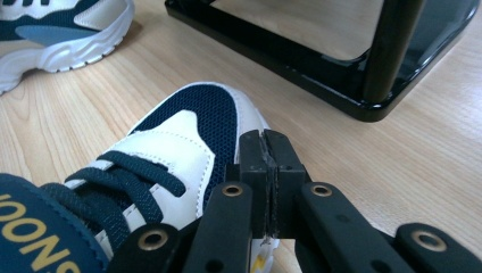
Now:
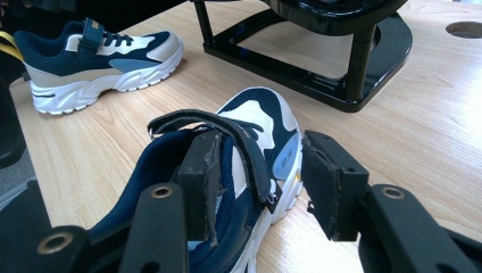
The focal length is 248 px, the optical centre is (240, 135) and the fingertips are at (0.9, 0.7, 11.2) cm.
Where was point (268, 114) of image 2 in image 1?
[209, 143]
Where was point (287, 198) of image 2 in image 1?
out of view
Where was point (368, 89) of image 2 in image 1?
[402, 81]
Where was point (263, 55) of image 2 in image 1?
[244, 20]
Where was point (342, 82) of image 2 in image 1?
[359, 68]
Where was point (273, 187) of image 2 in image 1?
out of view
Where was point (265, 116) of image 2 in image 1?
[201, 149]
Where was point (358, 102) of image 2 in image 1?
[383, 107]
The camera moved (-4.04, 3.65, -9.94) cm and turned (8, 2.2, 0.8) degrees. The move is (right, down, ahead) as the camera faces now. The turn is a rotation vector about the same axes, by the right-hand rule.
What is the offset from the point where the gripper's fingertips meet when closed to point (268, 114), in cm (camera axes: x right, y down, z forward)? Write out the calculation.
Match in image 1: (209, 143)
Lens distortion: small
With the camera's turn undone = (209, 143) rotated by (-8, -2.2, -0.8) degrees = (199, 179)
Shift in x = 199 − 268 = -69 px
Pixels from centre = 199 − 240 = -41 px
Depth = (focal length × move right − pixels from centre × move ahead) ÷ shift = (248 × (-4.04) − (-41) × (-9.94)) ÷ (-69) = (-1001.92 − 407.54) ÷ (-69) = -1409.46 ÷ (-69) = 20.4 cm
Right of the camera = (x − centre x) × depth ÷ focal length = (268 − 240) × 20.4 ÷ 248 = 2.3 cm
Down from the camera = (y − centre y) × depth ÷ focal length = (114 − 135) × 20.4 ÷ 248 = -1.7 cm
From the fingertips = (right, down, depth) − fingertips = (2.3, -1.7, 20.4) − (0.9, 0.7, 11.2) = (1.4, -2.4, 9.2) cm
Would the fingertips close on that exact spot? no
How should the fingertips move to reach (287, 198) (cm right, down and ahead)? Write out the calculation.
Match in image 1: out of view, so can't triangulate
Depth ≈ 18.2 cm
Right of the camera = (x − centre x) × depth ÷ focal length = (287 − 240) × 18.2 ÷ 248 = 3.4 cm
Down from the camera = (y − centre y) × depth ÷ focal length = (198 − 135) × 18.2 ÷ 248 = 4.6 cm
From the fingertips = (right, down, depth) − fingertips = (3.4, 4.6, 18.2) − (0.9, 0.7, 11.2) = (2.5, 3.9, 7.0) cm
Would the fingertips close on that exact spot? no
